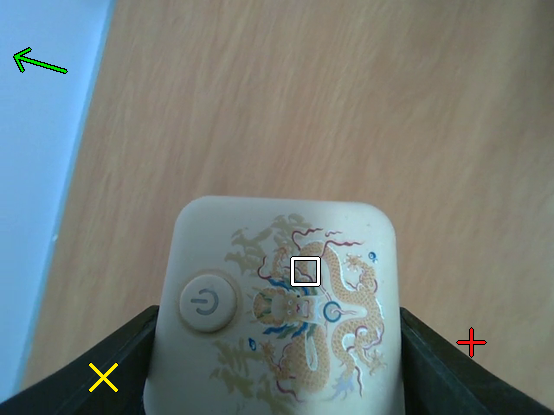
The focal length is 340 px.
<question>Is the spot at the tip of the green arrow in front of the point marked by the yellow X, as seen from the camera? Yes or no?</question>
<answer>No.</answer>
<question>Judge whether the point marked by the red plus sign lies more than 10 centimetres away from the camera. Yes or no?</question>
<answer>Yes.</answer>
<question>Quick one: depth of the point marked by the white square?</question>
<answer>Approximately 8.1 centimetres.</answer>
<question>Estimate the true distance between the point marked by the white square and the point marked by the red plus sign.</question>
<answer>Approximately 19.4 centimetres.</answer>
